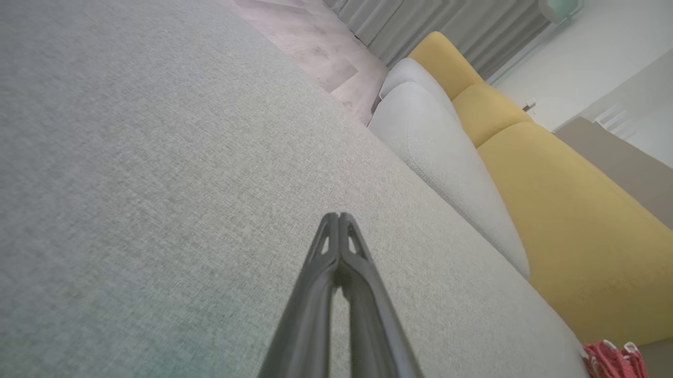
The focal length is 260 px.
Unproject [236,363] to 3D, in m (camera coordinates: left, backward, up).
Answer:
(0.045, -0.115, -0.074)

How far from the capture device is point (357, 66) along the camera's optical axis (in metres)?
2.281

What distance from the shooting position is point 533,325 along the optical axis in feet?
1.130

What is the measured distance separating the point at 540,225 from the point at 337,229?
41.53 inches

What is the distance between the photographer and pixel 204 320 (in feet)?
0.380

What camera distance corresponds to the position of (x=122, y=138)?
0.444ft

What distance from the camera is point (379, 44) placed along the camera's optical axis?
3.263 m

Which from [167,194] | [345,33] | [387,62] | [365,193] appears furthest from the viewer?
[387,62]

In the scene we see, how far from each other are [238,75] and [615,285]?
946mm

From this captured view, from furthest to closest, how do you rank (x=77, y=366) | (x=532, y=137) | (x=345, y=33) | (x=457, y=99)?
1. (x=345, y=33)
2. (x=457, y=99)
3. (x=532, y=137)
4. (x=77, y=366)

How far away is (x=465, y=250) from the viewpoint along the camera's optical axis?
0.336 meters

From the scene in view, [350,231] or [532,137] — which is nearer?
[350,231]

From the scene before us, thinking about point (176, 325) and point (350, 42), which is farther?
point (350, 42)

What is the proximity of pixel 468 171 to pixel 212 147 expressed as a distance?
2.572 ft

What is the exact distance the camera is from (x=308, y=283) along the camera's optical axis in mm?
71

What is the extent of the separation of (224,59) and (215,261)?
20.9 cm

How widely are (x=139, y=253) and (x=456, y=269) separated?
0.938 ft

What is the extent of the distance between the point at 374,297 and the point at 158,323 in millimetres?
96

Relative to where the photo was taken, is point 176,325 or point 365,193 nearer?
point 176,325

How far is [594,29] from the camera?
204.7 cm

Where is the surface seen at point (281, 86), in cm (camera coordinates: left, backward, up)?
(6.1, -28.4, 12.8)

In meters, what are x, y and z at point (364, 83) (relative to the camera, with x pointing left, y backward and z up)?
(-0.223, -2.080, 0.958)

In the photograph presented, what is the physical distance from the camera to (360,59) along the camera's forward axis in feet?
8.297
